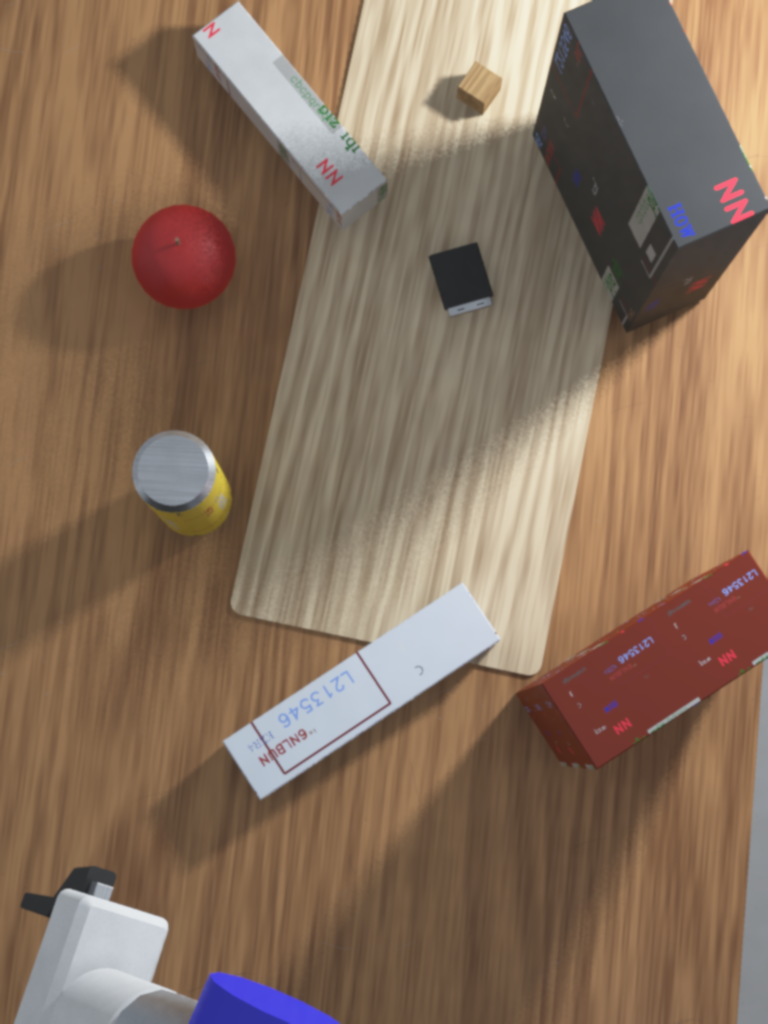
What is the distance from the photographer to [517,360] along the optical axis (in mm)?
1250

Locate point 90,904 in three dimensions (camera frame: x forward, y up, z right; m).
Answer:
(0.795, -0.179, -0.134)

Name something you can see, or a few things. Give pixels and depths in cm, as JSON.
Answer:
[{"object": "box", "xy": [361, 691], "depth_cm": 118.3}, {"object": "plug", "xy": [462, 279], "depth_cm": 124.9}]

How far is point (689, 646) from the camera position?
3.386 ft

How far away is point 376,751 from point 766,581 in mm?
319

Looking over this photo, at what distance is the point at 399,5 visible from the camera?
4.214ft

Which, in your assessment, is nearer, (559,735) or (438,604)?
(559,735)

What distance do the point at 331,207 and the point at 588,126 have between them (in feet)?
0.69

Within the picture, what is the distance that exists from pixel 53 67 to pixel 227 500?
0.35 meters

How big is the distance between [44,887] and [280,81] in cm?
58.7

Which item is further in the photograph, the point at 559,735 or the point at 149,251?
the point at 149,251

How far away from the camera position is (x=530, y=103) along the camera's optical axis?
1275 millimetres

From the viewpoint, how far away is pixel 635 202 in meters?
1.08

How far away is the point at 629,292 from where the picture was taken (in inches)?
46.99

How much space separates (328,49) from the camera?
50.50 inches

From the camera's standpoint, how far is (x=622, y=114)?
1.05 metres

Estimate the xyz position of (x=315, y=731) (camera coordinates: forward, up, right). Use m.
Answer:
(1.180, -0.148, -0.046)
